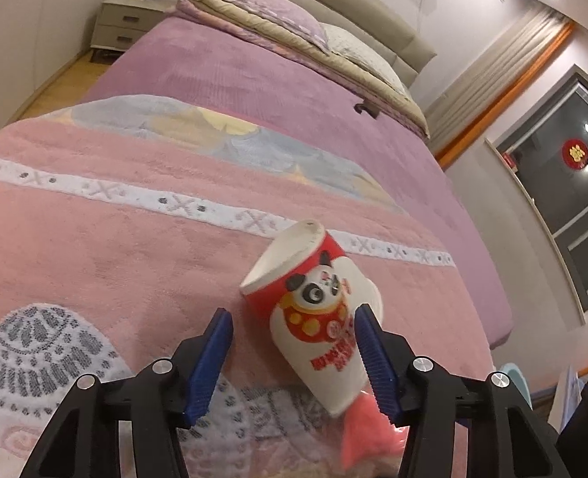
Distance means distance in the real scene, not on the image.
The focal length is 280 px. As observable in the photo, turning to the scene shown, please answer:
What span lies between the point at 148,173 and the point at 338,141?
74.2 centimetres

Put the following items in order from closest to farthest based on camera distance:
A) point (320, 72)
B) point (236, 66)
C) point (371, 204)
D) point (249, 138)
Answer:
point (249, 138) < point (371, 204) < point (236, 66) < point (320, 72)

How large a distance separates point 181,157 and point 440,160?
96.25 inches

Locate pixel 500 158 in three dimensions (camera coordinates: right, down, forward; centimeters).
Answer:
(162.9, -65.0, 165.1)

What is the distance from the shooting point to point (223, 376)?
0.371 feet

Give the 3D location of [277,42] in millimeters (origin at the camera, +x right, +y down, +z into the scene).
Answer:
(-78, -921, 1044)

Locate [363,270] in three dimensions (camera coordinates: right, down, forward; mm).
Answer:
(52, 23, 198)

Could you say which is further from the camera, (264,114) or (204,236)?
(264,114)

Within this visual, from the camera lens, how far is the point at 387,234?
0.791 feet

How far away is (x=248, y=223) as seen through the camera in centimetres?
16.4

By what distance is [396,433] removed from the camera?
120 millimetres

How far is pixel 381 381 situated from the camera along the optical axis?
0.077 m

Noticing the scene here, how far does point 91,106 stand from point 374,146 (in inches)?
37.77

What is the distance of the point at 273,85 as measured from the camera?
808 mm

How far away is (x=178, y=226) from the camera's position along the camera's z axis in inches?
5.44

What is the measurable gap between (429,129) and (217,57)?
2119 millimetres

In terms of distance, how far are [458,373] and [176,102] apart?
1.152ft

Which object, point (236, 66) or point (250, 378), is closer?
point (250, 378)

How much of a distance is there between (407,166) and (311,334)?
111.7 cm

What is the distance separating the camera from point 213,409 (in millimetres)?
102

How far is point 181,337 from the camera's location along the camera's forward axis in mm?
112

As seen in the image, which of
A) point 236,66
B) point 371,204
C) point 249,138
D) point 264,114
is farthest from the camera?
point 236,66

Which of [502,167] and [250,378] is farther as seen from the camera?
[502,167]
